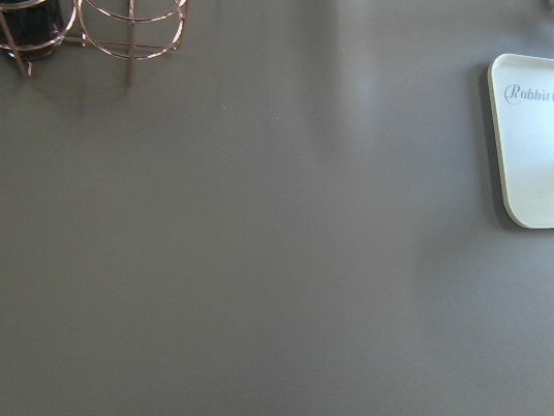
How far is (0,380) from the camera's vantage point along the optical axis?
0.394 meters

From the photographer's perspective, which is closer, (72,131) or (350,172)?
(72,131)

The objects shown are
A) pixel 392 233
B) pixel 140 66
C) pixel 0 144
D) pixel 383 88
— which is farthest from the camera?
pixel 383 88

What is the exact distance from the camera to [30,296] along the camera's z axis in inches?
16.27

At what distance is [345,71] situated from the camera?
0.543 metres

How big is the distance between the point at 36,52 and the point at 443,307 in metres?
0.470

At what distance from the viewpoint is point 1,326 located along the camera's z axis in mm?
403

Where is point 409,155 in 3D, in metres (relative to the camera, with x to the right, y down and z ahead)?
(0.150, -0.059, 0.541)

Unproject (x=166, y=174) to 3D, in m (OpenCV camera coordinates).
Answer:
(-0.107, -0.033, 0.466)

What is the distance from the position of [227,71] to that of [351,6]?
0.585 feet

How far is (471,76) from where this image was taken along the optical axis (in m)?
0.588

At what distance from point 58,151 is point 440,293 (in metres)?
0.409

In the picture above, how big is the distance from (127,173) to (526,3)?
563 millimetres

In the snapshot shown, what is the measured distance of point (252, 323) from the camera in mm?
457

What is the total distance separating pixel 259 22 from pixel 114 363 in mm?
377

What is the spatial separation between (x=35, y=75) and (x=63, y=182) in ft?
0.355

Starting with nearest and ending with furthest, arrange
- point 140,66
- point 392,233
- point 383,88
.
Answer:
point 140,66, point 392,233, point 383,88

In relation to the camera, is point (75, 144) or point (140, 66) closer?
point (75, 144)

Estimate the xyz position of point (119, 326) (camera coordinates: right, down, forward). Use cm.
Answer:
(-13.9, 10.5, 42.6)

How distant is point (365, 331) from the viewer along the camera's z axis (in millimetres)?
484

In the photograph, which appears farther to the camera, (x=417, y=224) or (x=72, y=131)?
(x=417, y=224)

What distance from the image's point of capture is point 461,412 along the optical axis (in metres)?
0.491

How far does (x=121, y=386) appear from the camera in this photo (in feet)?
1.366
